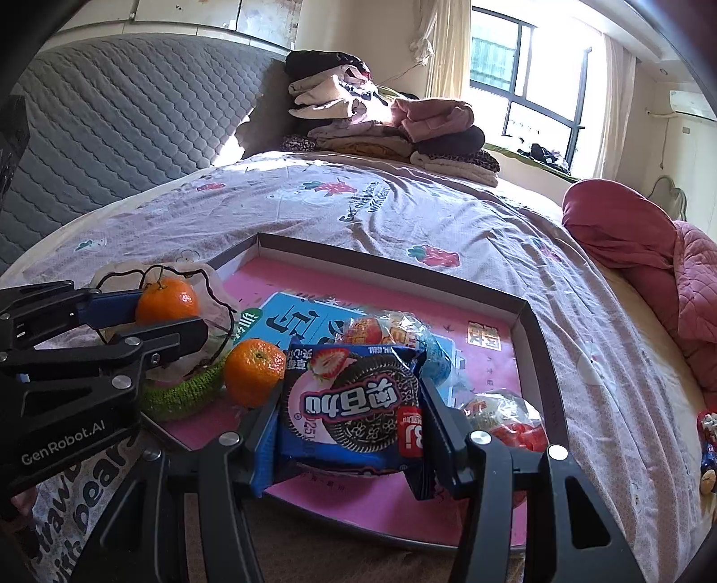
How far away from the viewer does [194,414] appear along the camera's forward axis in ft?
0.46

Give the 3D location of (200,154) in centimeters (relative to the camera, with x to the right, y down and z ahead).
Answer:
(-52.8, -54.1, 71.3)

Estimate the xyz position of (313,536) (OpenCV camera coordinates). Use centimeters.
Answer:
(-2.0, 10.7, 9.9)

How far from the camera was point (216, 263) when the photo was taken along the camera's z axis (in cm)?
24.1

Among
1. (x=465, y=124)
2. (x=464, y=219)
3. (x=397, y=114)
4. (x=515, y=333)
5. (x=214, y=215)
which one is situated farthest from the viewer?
(x=397, y=114)

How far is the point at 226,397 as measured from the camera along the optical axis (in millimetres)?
155

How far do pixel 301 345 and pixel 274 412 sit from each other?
3.0cm

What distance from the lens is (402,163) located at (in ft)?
3.32

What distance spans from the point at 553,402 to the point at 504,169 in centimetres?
279.0

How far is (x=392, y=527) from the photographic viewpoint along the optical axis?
106 millimetres

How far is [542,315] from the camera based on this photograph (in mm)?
274

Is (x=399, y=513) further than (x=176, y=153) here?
No

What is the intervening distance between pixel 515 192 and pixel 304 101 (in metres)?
1.03

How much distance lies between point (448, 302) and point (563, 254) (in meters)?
0.39

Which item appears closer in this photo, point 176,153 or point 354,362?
point 354,362

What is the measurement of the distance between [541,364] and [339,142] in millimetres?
1214

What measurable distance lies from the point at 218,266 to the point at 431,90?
102.61 inches

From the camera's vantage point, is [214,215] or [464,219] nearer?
[214,215]

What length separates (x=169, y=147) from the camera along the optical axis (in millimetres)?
581

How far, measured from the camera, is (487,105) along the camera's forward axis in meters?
2.21

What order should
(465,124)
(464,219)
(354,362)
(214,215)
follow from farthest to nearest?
(465,124), (464,219), (214,215), (354,362)

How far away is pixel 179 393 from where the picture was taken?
12.9 cm

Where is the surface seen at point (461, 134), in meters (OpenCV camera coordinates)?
(0.427, -0.725, 0.883)
